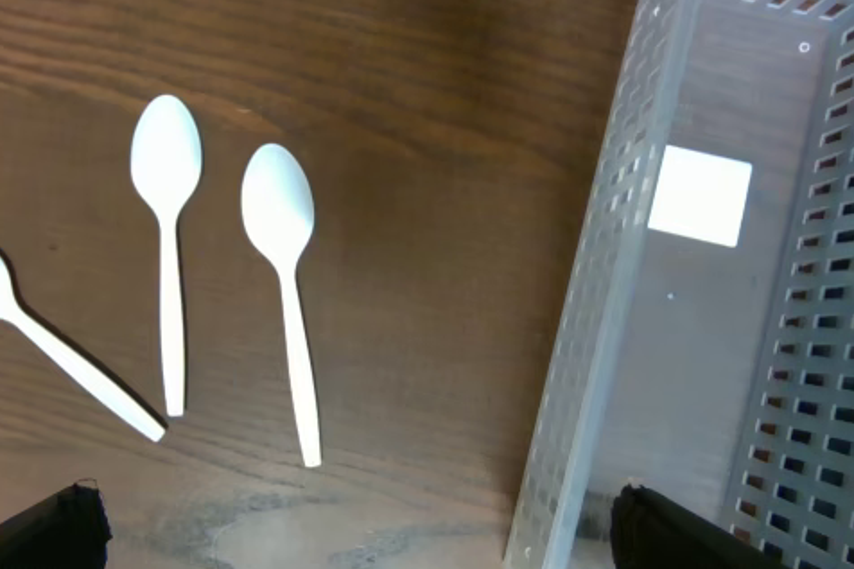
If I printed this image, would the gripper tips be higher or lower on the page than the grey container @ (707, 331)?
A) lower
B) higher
A) lower
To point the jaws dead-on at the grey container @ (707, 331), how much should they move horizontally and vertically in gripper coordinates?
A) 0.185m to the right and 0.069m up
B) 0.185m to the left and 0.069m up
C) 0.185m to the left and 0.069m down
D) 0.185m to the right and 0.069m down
D) 0.185m to the right and 0.069m down
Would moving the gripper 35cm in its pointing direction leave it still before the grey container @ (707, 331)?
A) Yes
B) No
B) No
